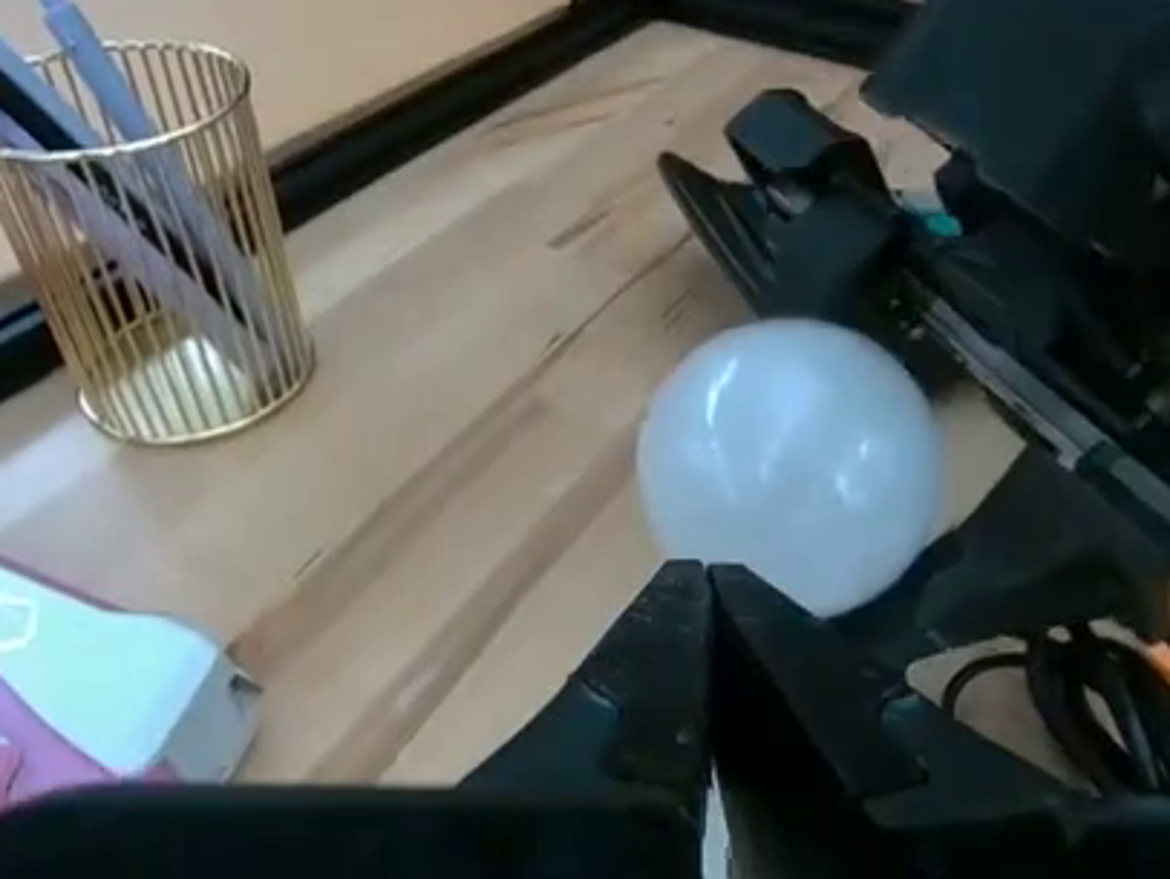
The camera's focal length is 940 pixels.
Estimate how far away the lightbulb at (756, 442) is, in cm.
17.5
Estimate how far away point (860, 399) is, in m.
0.171
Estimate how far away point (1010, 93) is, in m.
0.142
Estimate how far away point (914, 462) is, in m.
0.171
